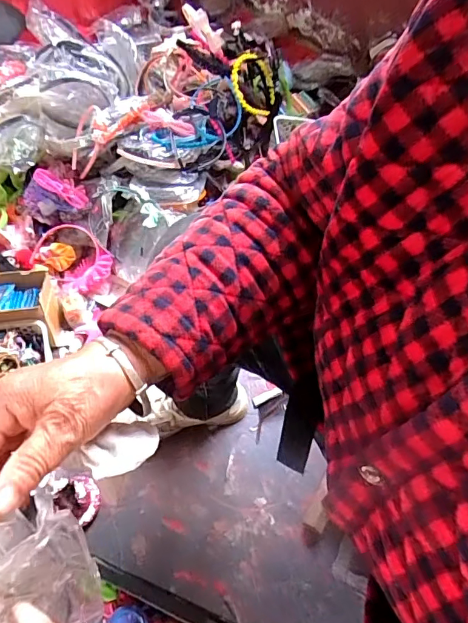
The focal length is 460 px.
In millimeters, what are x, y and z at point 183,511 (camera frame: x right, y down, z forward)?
(-84, 329, 761)

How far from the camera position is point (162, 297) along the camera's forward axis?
0.309 meters

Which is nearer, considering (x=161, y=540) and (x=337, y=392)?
(x=337, y=392)

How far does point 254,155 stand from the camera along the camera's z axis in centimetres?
106.0

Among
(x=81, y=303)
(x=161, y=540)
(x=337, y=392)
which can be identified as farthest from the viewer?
(x=81, y=303)

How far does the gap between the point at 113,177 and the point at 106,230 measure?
11.6 cm

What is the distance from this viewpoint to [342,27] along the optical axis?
4.372 feet

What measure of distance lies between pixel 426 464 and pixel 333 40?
57.64 inches

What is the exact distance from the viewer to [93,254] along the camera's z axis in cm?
95.8

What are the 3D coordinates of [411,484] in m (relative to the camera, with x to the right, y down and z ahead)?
(0.089, 0.087, 0.239)

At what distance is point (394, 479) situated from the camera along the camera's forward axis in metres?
0.251

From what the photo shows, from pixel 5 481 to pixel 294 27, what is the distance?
5.137 ft

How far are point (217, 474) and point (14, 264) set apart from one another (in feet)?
1.950

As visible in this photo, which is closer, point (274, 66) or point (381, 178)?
point (381, 178)

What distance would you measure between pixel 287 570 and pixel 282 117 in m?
0.925

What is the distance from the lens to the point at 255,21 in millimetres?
1454

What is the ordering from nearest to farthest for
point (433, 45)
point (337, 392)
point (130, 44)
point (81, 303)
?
point (433, 45), point (337, 392), point (81, 303), point (130, 44)

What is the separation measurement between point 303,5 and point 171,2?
0.414 metres

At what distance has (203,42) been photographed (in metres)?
0.954

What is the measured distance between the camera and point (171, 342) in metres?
0.298

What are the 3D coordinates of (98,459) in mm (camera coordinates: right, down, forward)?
(-85, 92, 286)

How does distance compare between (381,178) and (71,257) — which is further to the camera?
(71,257)

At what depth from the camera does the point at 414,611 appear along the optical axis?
9.86 inches
